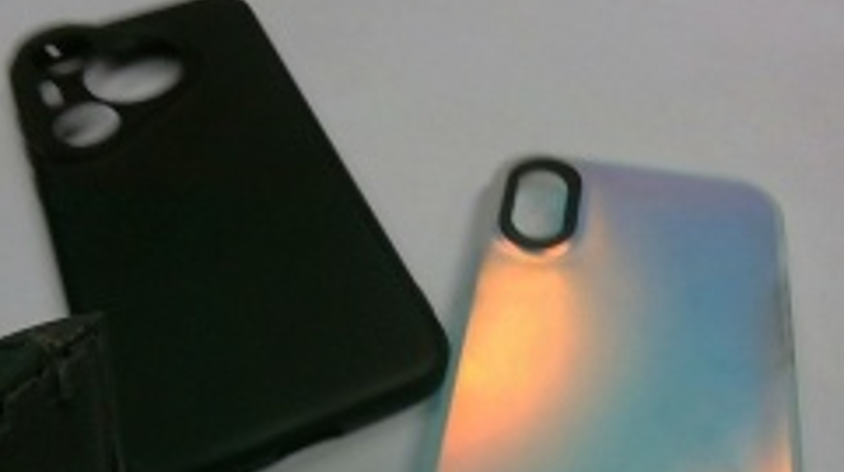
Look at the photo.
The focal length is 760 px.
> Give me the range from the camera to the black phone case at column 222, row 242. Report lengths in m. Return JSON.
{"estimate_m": 0.187}
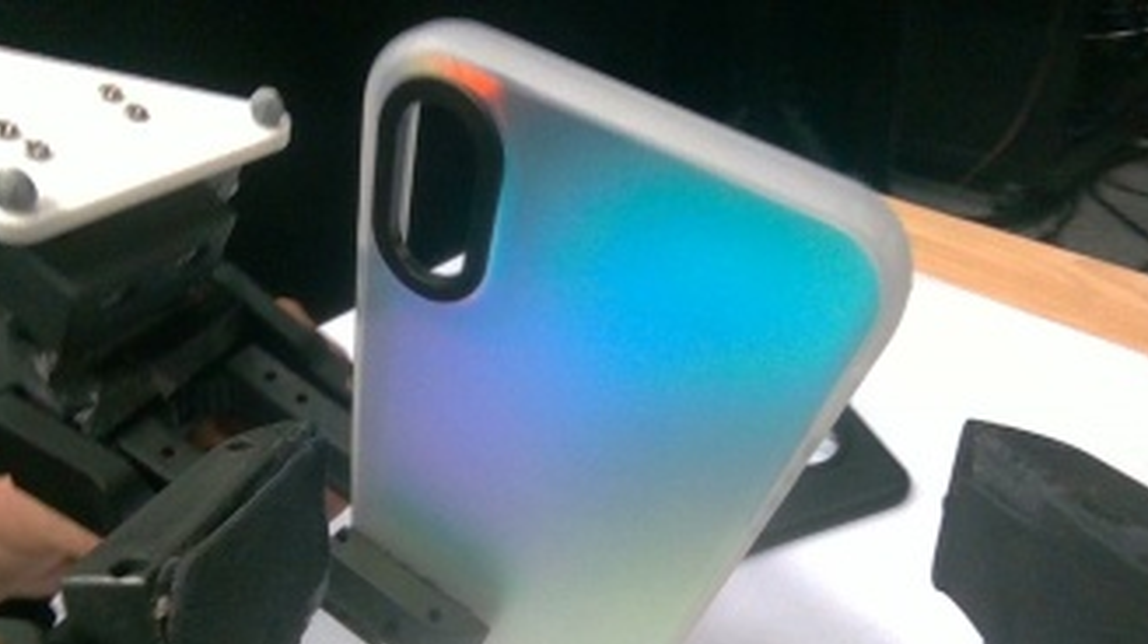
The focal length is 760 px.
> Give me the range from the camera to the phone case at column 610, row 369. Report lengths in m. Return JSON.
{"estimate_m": 0.113}
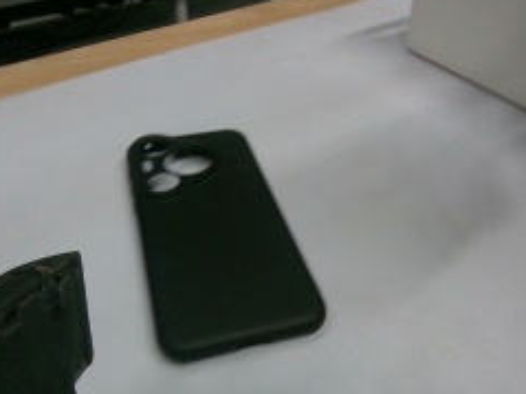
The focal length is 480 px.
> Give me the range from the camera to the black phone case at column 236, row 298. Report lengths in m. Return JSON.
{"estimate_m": 0.220}
